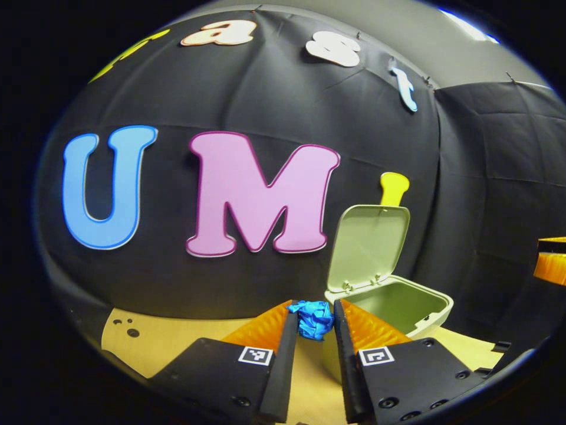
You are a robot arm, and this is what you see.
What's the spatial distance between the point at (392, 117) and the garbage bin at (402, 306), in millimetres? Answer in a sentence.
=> From the point at (392, 117) to the garbage bin at (402, 306) it is 694 millimetres.
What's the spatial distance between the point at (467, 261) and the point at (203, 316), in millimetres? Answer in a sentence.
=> From the point at (467, 261) to the point at (203, 316) it is 1042 millimetres.
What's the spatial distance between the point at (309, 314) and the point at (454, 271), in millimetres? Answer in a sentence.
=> From the point at (309, 314) to the point at (454, 271) it is 874 millimetres.
